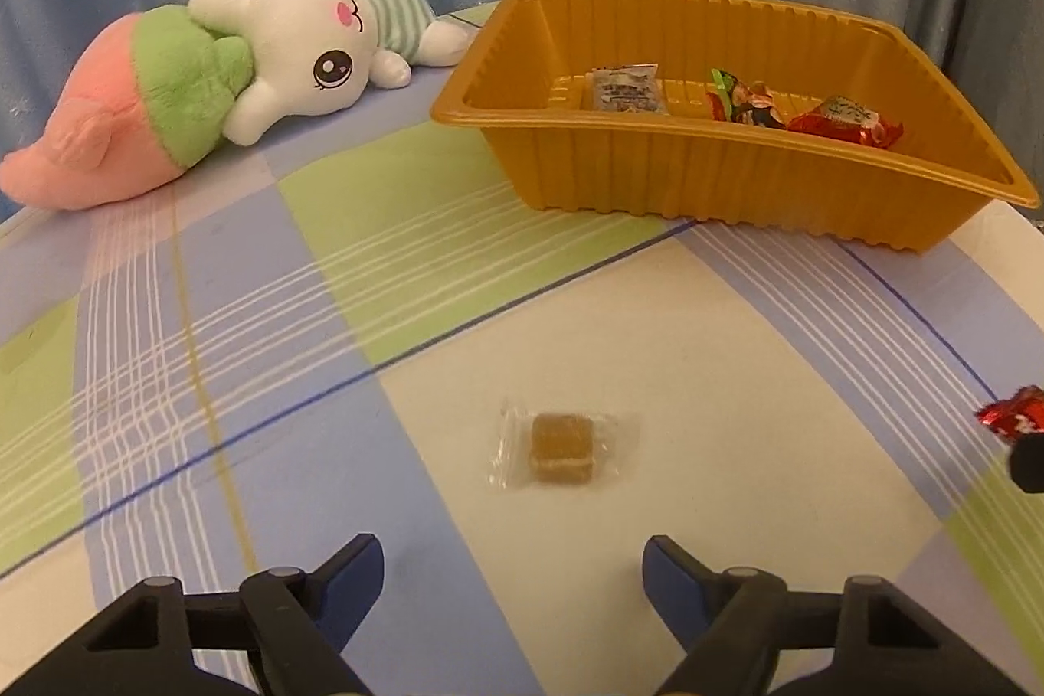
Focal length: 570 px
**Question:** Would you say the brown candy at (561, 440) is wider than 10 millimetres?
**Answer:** Yes.

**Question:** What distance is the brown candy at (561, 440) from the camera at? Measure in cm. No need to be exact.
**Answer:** Looks like 19 centimetres.

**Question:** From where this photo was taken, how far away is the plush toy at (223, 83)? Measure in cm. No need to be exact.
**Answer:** 29 centimetres from the camera.

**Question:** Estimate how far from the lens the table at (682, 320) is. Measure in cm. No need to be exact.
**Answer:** The camera is 22 centimetres from the table at (682, 320).

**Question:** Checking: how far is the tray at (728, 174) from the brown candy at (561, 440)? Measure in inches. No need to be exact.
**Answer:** It's about 5 inches.

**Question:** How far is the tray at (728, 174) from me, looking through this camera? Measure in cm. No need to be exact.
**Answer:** About 21 centimetres from the camera.

